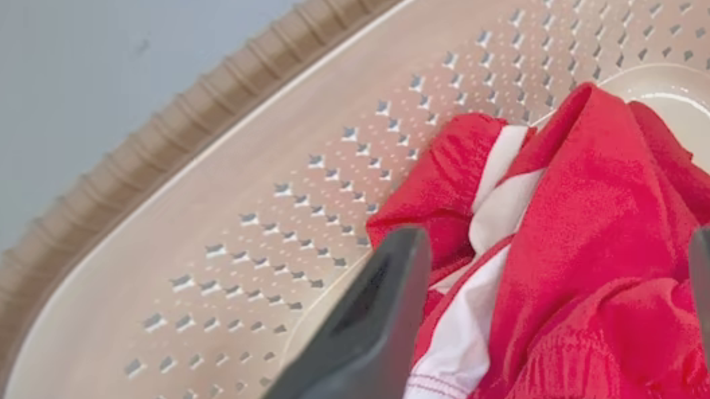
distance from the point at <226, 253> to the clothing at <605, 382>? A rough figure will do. around 4 inches
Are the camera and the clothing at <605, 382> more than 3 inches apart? yep
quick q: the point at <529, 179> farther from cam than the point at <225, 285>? nope
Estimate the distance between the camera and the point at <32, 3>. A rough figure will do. around 12 inches
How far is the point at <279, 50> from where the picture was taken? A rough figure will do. around 6 inches
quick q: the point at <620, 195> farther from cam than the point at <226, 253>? nope
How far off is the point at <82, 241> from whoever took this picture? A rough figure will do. around 6 inches
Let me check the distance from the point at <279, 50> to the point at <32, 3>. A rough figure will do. around 8 inches
